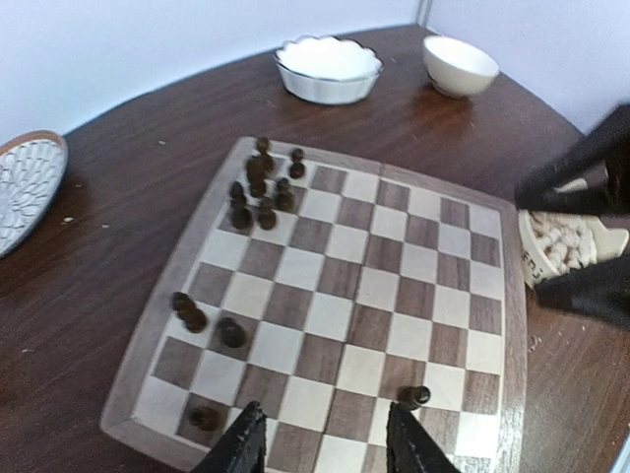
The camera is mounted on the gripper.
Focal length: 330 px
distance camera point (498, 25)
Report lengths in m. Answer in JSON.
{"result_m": 0.527}

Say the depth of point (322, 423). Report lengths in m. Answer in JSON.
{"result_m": 0.184}

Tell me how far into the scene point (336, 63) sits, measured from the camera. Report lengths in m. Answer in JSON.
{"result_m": 0.434}

